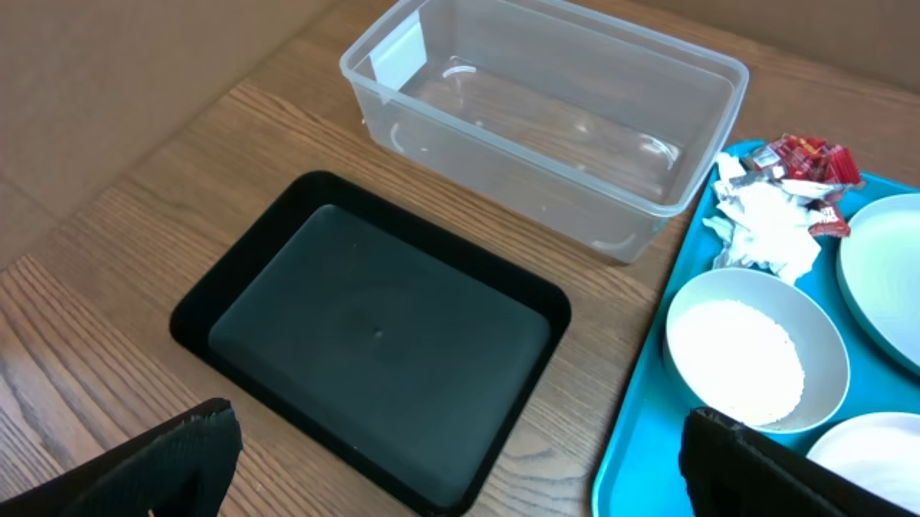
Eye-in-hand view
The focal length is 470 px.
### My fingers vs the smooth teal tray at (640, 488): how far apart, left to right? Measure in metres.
Right 0.126 metres

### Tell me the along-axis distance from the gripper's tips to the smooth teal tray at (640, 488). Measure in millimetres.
Approximately 151 millimetres

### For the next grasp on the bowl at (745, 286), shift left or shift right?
Right

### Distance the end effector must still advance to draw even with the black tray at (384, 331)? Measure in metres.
Approximately 0.253 metres

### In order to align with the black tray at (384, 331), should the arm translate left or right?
Left

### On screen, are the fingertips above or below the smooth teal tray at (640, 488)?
Above

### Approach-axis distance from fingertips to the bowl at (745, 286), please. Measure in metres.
Approximately 0.245 metres

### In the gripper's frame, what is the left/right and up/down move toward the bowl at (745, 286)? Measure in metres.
Right 0.220 metres, down 0.105 metres

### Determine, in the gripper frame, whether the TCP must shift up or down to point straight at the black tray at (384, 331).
Down

